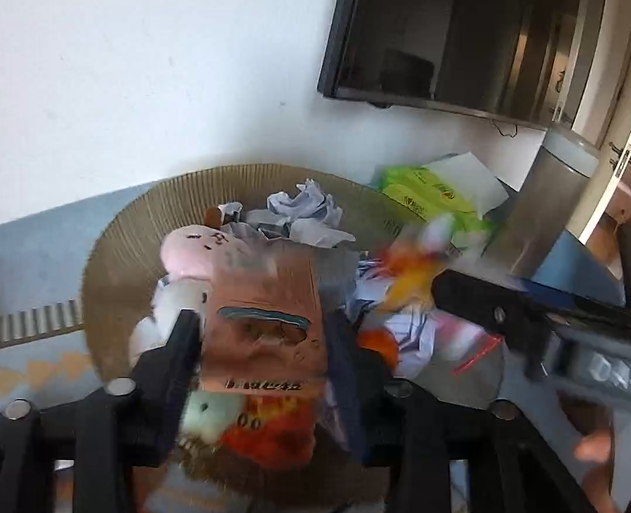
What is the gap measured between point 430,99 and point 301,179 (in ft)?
0.46

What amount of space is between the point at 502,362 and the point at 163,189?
251 millimetres

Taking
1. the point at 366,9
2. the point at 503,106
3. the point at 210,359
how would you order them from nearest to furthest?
1. the point at 210,359
2. the point at 366,9
3. the point at 503,106

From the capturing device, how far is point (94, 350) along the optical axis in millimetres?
133

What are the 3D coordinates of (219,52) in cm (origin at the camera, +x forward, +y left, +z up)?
(25.0, 7.3, 16.5)

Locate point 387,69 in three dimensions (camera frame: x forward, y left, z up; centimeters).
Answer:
(23.9, -5.8, 13.6)

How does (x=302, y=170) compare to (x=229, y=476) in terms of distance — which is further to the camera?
(x=302, y=170)

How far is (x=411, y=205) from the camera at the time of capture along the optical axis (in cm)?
39.6

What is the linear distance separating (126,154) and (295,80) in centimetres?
17.2

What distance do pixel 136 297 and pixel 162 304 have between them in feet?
0.16

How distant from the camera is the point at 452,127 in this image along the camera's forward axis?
54.4 centimetres

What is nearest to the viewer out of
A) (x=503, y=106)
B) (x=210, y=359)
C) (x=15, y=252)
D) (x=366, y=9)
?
(x=210, y=359)

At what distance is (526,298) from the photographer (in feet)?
0.41

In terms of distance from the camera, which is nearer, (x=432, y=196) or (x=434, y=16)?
(x=434, y=16)

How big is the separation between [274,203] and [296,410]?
0.538 ft

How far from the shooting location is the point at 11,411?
55 mm

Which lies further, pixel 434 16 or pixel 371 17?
pixel 434 16

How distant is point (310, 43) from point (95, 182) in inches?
9.14

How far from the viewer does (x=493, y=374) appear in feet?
0.61

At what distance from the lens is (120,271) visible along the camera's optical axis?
7.26 inches

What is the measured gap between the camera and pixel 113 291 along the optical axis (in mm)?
172

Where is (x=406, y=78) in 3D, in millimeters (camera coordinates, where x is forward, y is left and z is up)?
(256, -77, 139)

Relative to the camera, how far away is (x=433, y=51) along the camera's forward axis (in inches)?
10.13
